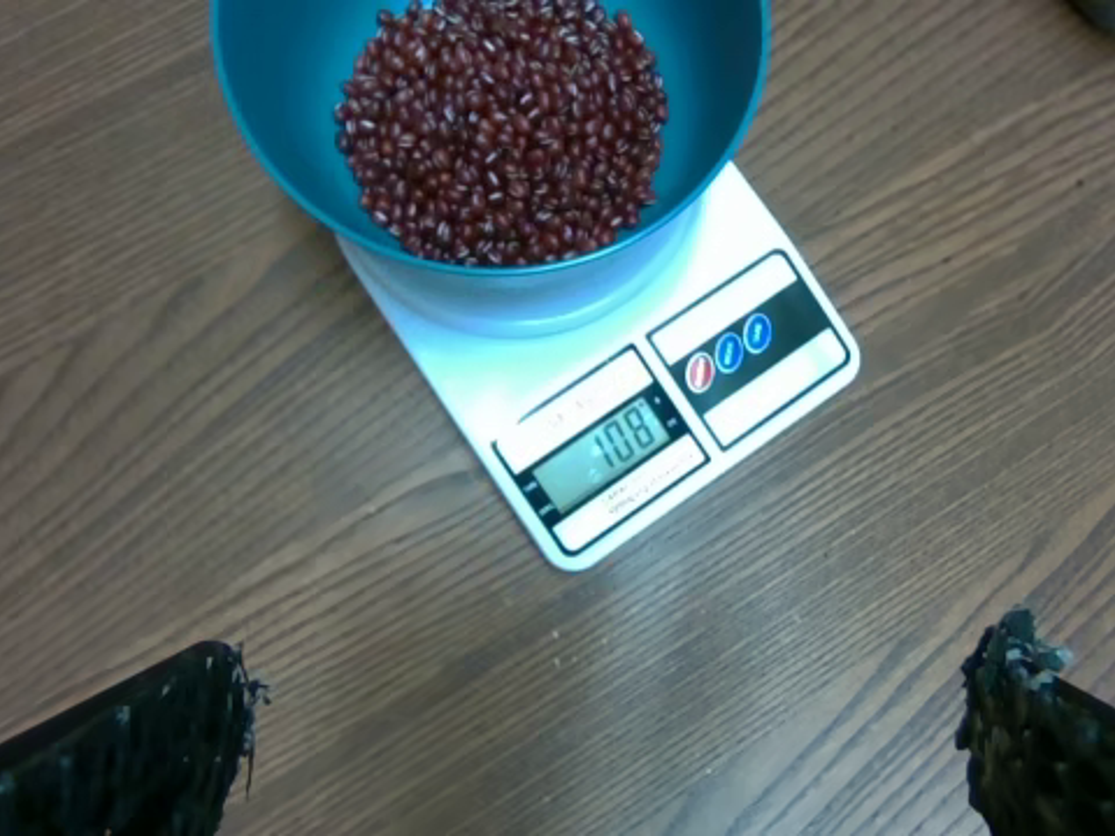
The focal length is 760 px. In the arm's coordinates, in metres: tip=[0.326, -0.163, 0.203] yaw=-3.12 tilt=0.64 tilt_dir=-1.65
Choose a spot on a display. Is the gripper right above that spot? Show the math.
Display: at (626, 437)
Where the gripper would land: (576, 599)
Offset right in the image: about 0.017 m
Offset up in the image: about 0.063 m
Image right, in the arm's axes = (cos(yaw), sin(yaw)) = (cos(-3.12), sin(-3.12)) = (-1.000, -0.022)
Image up, in the arm's axes = (-sin(yaw), cos(yaw)) = (0.022, -1.000)
Move = offset right * image right + offset up * image up = 0.017 * (-1.000, -0.022) + 0.063 * (0.022, -1.000) = (-0.016, -0.063) m
Target = tip + move = (0.326, -0.163) + (-0.016, -0.063) = (0.310, -0.226) m
Length of the move = sqrt((-0.016)^2 + (-0.063)^2) = 0.065 m
Lined up (within 0.02 m)? 0.065 >= 0.02, so no
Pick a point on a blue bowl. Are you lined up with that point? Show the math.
Blue bowl: at (284, 42)
Where the gripper would land: (576, 599)
Offset right in the image: about -0.100 m
Offset up in the image: about 0.182 m
Image right, in the arm's axes = (cos(yaw), sin(yaw)) = (cos(-3.12), sin(-3.12)) = (-1.000, -0.022)
Image up, in the arm's axes = (-sin(yaw), cos(yaw)) = (0.022, -1.000)
Move = offset right * image right + offset up * image up = -0.100 * (-1.000, -0.022) + 0.182 * (0.022, -1.000) = (0.104, -0.180) m
Target = tip + move = (0.326, -0.163) + (0.104, -0.180) = (0.430, -0.343) m
Length of the move = sqrt(0.104^2 + (-0.180)^2) = 0.208 m
Lined up (within 0.02 m)? 0.208 >= 0.02, so no
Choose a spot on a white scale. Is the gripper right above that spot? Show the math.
White scale: at (616, 375)
Where the gripper would land: (576, 599)
Offset right in the image: about 0.014 m
Offset up in the image: about 0.086 m
Image right, in the arm's axes = (cos(yaw), sin(yaw)) = (cos(-3.12), sin(-3.12)) = (-1.000, -0.022)
Image up, in the arm's axes = (-sin(yaw), cos(yaw)) = (0.022, -1.000)
Move = offset right * image right + offset up * image up = 0.014 * (-1.000, -0.022) + 0.086 * (0.022, -1.000) = (-0.012, -0.086) m
Target = tip + move = (0.326, -0.163) + (-0.012, -0.086) = (0.314, -0.249) m
Length of the move = sqrt((-0.012)^2 + (-0.086)^2) = 0.087 m
Lined up (within 0.02 m)? 0.087 >= 0.02, so no
